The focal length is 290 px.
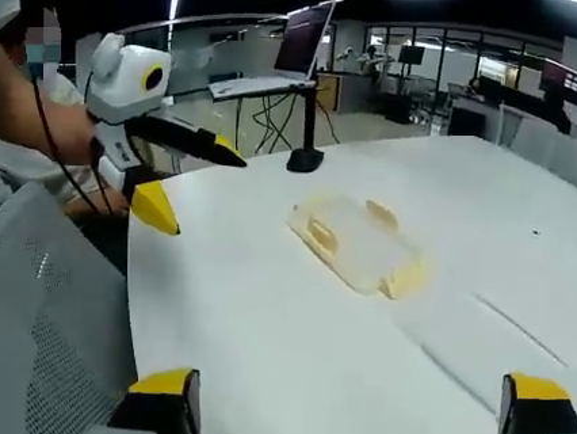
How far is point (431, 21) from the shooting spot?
12.405 feet

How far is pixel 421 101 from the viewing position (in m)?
4.255

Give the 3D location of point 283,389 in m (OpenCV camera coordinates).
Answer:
(-0.009, 0.133, 0.193)

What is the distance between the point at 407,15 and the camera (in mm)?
4073

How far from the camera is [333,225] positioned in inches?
15.10

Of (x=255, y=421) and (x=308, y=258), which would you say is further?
(x=308, y=258)

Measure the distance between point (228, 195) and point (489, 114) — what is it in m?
3.709

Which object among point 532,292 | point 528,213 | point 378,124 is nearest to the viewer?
point 532,292

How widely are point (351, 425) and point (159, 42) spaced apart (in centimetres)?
613.6

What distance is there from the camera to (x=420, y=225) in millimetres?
380

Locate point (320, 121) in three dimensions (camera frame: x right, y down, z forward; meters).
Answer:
(0.411, -1.354, 3.868)

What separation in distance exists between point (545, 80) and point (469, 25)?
8.901 feet

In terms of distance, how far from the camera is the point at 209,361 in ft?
0.712

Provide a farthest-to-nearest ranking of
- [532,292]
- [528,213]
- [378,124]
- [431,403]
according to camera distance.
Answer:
[378,124] > [528,213] > [532,292] > [431,403]

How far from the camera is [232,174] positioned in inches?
21.77

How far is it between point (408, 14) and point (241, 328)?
5.878 metres

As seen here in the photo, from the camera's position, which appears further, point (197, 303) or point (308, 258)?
point (308, 258)

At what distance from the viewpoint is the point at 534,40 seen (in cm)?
246.4

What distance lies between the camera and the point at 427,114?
425.7 centimetres

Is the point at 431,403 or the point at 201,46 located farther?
the point at 201,46

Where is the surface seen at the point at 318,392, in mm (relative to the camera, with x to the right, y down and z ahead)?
(18, 134, 189)

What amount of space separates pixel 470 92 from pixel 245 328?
4.403 m

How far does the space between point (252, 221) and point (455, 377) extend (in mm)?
318
